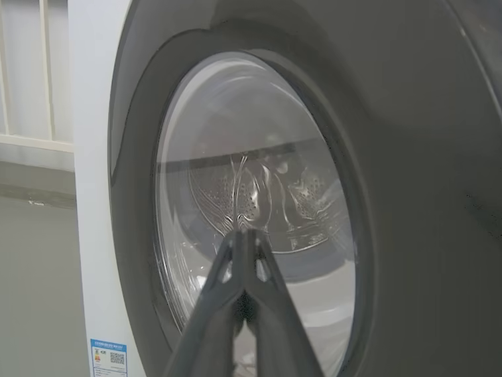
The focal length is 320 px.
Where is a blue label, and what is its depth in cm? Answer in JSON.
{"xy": [109, 362], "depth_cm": 57.1}
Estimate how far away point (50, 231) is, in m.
1.033
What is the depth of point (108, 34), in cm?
38.4
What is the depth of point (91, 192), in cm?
45.5
